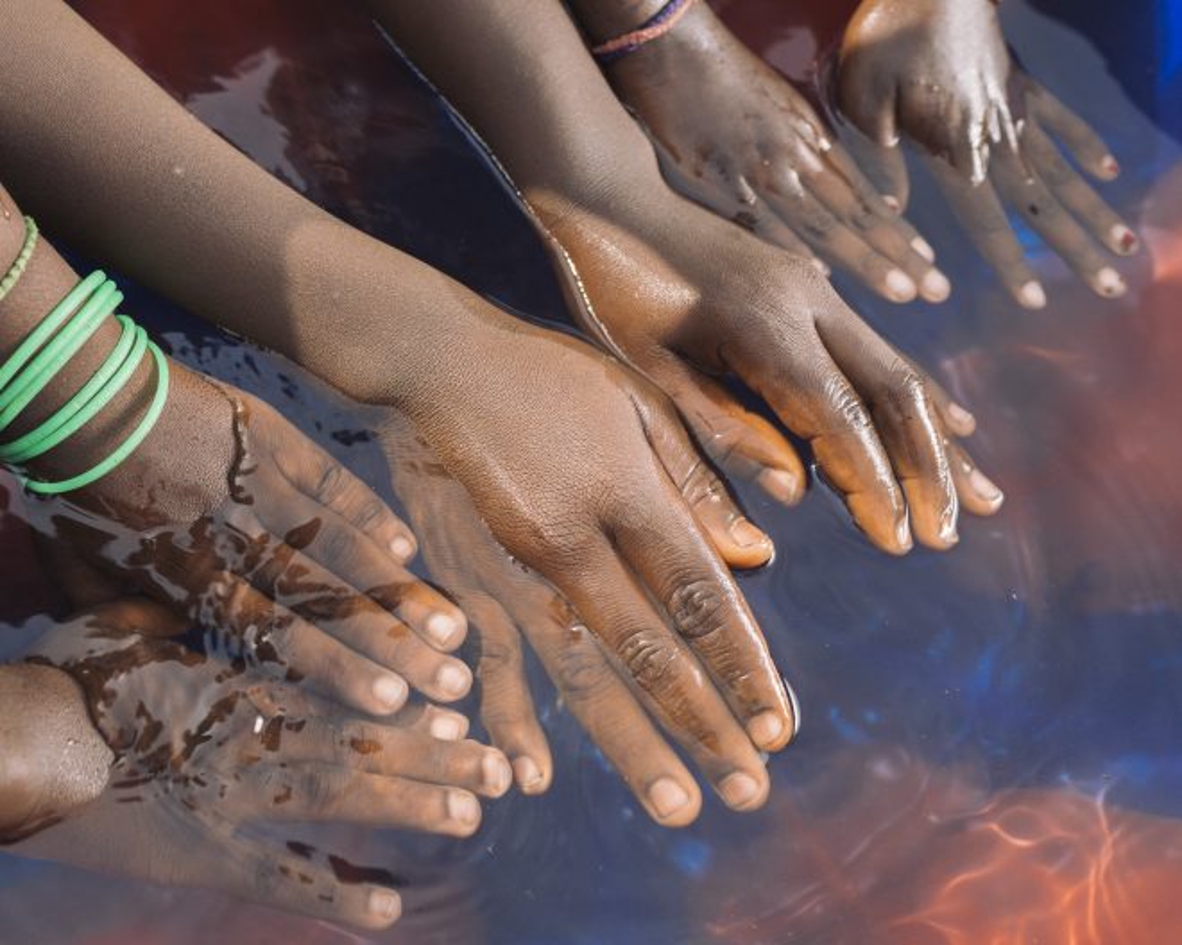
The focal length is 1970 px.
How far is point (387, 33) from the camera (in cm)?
67.9
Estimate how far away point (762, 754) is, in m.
0.586
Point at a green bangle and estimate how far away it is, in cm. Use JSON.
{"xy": [124, 444], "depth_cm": 56.7}
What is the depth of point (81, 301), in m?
0.564
